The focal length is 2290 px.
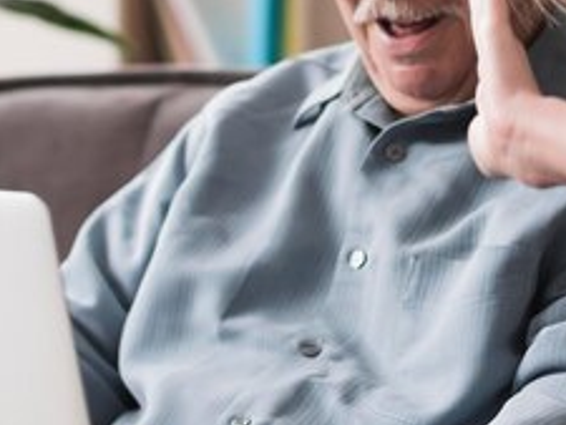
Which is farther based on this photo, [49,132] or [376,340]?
[49,132]

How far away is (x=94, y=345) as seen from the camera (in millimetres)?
1990

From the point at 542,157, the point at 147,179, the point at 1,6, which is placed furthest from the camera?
the point at 1,6

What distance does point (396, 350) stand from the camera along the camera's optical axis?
1.76m

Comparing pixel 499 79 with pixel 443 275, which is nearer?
pixel 499 79

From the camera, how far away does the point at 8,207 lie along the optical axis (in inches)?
54.6

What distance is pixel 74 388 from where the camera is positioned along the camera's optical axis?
140cm

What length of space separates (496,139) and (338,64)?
0.63 m

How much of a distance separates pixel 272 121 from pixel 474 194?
0.27 meters

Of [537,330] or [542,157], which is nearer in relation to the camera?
[542,157]

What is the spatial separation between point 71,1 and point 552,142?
3.15 meters

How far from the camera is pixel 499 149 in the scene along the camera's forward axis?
143 cm

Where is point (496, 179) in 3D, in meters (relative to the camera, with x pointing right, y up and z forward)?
(0.17, 0.03, 1.78)

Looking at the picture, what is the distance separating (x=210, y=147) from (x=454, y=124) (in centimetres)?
24

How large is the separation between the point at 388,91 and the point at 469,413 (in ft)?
1.05

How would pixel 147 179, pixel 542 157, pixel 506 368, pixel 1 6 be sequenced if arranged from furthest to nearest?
1. pixel 1 6
2. pixel 147 179
3. pixel 506 368
4. pixel 542 157

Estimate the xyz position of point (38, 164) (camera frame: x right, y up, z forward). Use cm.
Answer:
(-24, 5, 224)

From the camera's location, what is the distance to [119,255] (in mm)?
2022

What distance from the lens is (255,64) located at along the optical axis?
3.58m

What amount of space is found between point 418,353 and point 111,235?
0.41m

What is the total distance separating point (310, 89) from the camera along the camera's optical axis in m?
2.03

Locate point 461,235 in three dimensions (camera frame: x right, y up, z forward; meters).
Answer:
(0.14, -0.02, 1.77)

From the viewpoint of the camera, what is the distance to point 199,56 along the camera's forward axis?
3.68 m
